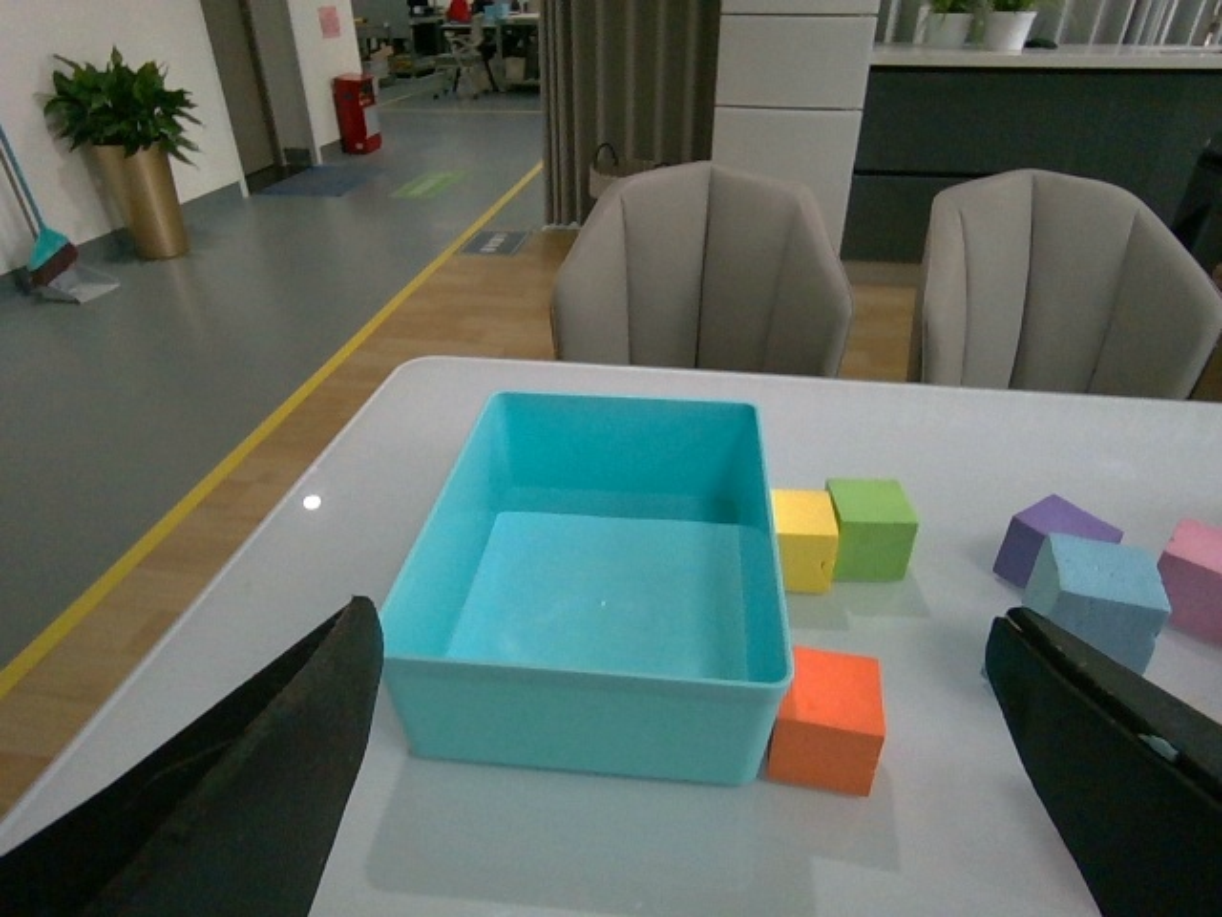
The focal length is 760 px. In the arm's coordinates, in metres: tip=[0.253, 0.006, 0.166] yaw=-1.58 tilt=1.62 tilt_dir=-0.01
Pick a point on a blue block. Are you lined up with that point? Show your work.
Blue block: at (1100, 591)
Spot straight below the gripper: below the image
Error right in the image ≈ 0.282 m
Error up in the image ≈ 0.279 m
Image right, in the arm's axes = (cos(yaw), sin(yaw)) = (cos(-1.58), sin(-1.58)) = (-0.009, -1.000)
Image up, in the arm's axes = (-sin(yaw), cos(yaw)) = (1.000, -0.009)
Move = error right · image right + error up · image up = 0.282 · (-0.009, -1.000) + 0.279 · (1.000, -0.009) = (0.276, -0.285) m
Target = tip + move = (0.253, 0.006) + (0.276, -0.285) = (0.529, -0.279) m
Distance to move = √(0.276² + (-0.285)²) = 0.397 m
Lined up (within 0.02 m)? 0.397 ≥ 0.02, so no
